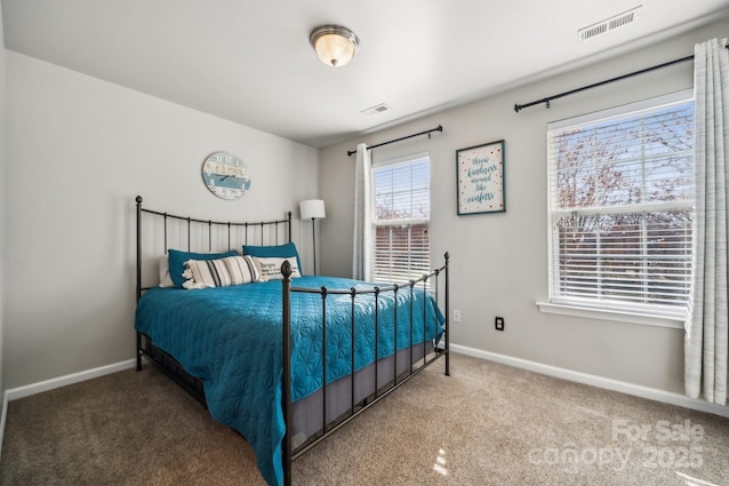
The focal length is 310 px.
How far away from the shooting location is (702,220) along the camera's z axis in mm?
1824

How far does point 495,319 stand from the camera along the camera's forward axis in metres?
2.74

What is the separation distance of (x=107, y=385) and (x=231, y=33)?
8.66ft

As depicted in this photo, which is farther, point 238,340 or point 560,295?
point 560,295

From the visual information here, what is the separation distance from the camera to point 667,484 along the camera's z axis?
1354 mm

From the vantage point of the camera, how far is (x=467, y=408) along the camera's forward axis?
196cm

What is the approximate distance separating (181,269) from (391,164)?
7.61 feet

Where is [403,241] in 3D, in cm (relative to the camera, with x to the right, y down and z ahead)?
(43, -1, 340)

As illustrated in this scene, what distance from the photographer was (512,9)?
69.6 inches

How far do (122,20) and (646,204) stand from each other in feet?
11.5

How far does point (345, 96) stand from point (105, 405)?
293cm

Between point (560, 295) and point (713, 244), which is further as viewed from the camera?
point (560, 295)

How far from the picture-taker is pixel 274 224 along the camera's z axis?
3740mm

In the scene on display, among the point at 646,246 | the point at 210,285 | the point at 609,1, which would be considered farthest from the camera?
the point at 210,285

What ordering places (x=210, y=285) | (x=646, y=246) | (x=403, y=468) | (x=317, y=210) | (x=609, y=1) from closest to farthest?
(x=403, y=468) < (x=609, y=1) < (x=646, y=246) < (x=210, y=285) < (x=317, y=210)

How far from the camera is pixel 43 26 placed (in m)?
1.89

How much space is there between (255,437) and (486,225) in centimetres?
236

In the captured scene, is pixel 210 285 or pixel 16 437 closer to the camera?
pixel 16 437

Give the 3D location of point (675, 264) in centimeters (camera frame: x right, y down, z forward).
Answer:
(203, 14, 202)

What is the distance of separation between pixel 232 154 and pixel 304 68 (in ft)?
4.73

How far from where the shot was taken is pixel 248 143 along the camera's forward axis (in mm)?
3461

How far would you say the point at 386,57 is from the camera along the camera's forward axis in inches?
86.1

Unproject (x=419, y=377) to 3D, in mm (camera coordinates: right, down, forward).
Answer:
(431, 1050, 2406)
